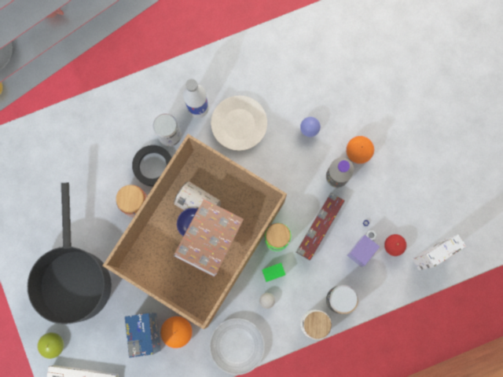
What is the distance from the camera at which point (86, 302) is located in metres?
2.05

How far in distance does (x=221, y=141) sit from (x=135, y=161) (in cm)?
24.3

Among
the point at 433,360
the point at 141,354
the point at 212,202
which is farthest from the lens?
the point at 433,360

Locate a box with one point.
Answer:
(320, 226)

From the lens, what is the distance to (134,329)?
1887 mm

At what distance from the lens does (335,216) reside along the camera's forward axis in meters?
2.05

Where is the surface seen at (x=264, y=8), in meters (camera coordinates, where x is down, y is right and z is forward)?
(-0.727, 0.052, 3.040)

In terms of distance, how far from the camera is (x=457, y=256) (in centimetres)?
206.8

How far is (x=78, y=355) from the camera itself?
2031 millimetres

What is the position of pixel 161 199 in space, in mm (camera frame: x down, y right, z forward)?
(31, -249, 2084)

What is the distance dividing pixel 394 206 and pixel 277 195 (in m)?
0.34

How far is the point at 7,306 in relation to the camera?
112.67 inches

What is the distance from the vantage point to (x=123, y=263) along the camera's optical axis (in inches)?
81.31

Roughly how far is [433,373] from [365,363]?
0.877 ft

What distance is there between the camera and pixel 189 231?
6.392 ft

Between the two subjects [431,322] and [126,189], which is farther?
[431,322]

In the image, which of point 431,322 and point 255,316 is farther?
point 431,322

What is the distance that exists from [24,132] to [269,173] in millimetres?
701
